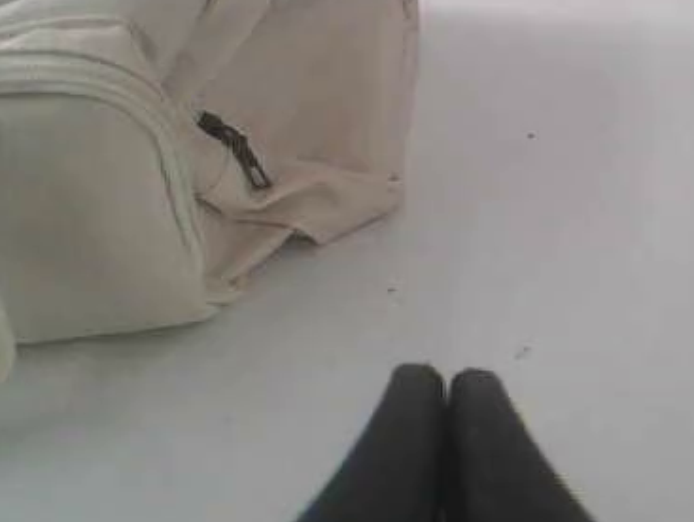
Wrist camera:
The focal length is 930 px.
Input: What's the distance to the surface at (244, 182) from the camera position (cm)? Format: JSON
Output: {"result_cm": 36.9}
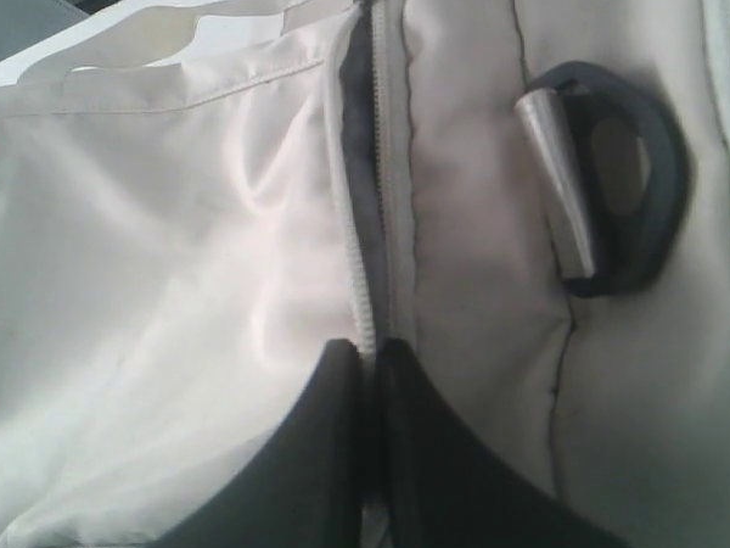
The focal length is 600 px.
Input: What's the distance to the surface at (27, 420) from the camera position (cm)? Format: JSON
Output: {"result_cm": 30.7}
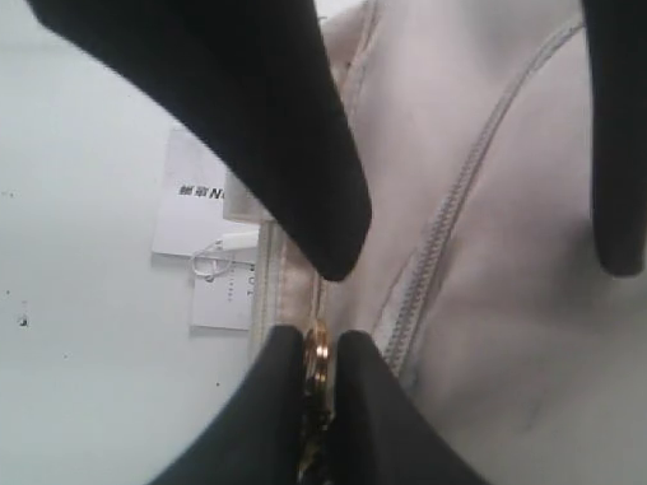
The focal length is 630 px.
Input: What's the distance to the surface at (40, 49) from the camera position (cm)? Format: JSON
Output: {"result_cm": 34.6}
